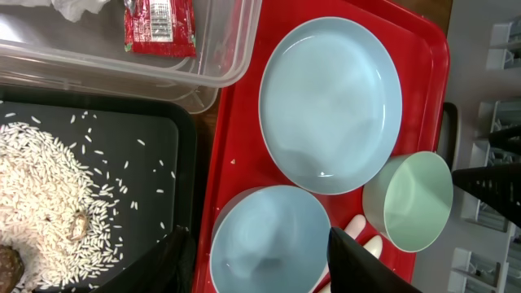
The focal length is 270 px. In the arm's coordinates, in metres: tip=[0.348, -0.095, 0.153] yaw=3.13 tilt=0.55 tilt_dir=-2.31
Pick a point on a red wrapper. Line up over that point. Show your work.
Red wrapper: pixel (159, 27)
Spot straight below the gripper: (196, 177)
Gap right in the image ~ -0.028 m
Gap up in the image ~ 0.124 m
Image right, in the arm's axes = (cos(yaw), sin(yaw)) = (cos(3.13), sin(3.13)) = (-1.000, 0.012)
Image up, in the arm's axes = (-sin(yaw), cos(yaw)) = (-0.012, -1.000)
Move = gap right * image right + gap up * image up = -0.028 * (-1.000, 0.012) + 0.124 * (-0.012, -1.000) = (0.027, -0.124) m
Goal = tip + move = (0.348, -0.095) + (0.027, -0.124) = (0.375, -0.219) m
Length of the move = sqrt(0.027**2 + (-0.124)**2) = 0.127 m
Lined up before the move (within 0.02 m)? 0.127 >= 0.02, so no
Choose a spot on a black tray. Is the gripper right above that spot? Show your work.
Black tray: pixel (134, 119)
Spot straight below the gripper: (196, 177)
Gap right in the image ~ -0.049 m
Gap up in the image ~ 0.049 m
Image right, in the arm's axes = (cos(yaw), sin(yaw)) = (cos(3.13), sin(3.13)) = (-1.000, 0.012)
Image up, in the arm's axes = (-sin(yaw), cos(yaw)) = (-0.012, -1.000)
Move = gap right * image right + gap up * image up = -0.049 * (-1.000, 0.012) + 0.049 * (-0.012, -1.000) = (0.048, -0.050) m
Goal = tip + move = (0.348, -0.095) + (0.048, -0.050) = (0.396, -0.145) m
Length of the move = sqrt(0.048**2 + (-0.050)**2) = 0.069 m
Lined up (within 0.02 m)? 0.069 >= 0.02, so no
